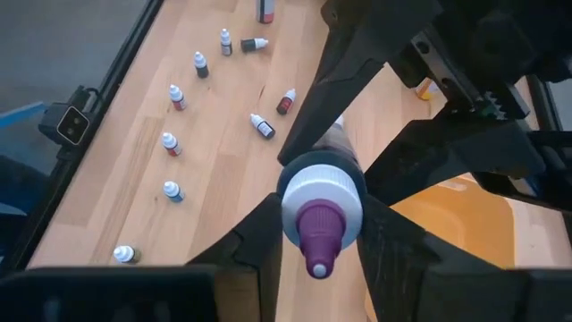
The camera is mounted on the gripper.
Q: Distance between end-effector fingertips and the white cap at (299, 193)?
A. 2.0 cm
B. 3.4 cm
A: A
